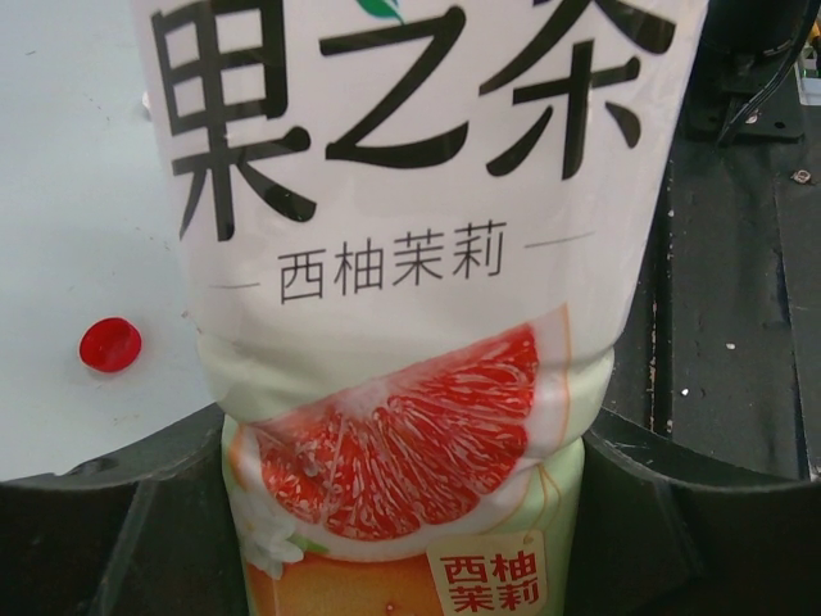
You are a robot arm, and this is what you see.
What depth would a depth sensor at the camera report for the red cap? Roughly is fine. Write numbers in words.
twelve inches
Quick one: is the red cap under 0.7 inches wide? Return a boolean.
false
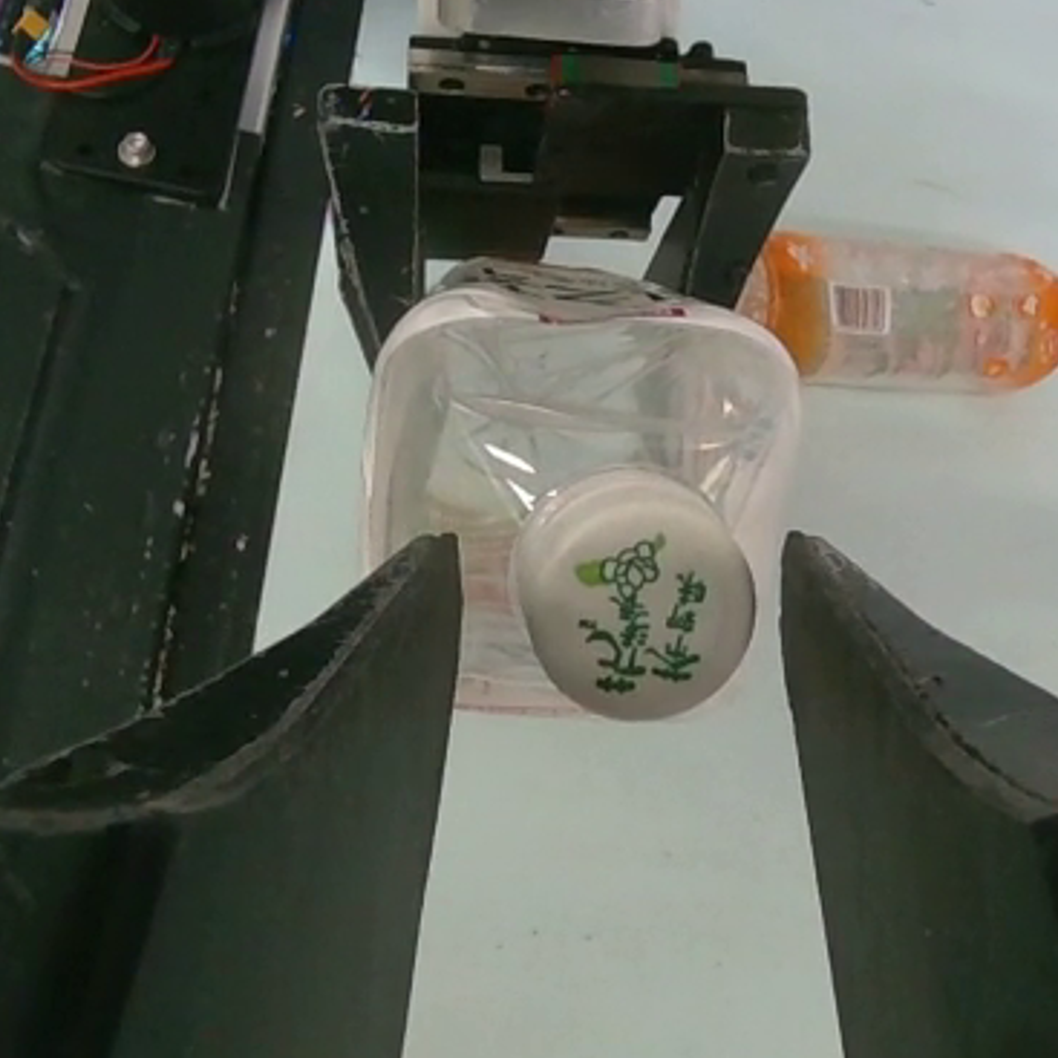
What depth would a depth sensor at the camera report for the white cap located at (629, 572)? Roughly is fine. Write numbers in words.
six inches
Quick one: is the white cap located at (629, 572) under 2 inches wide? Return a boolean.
true
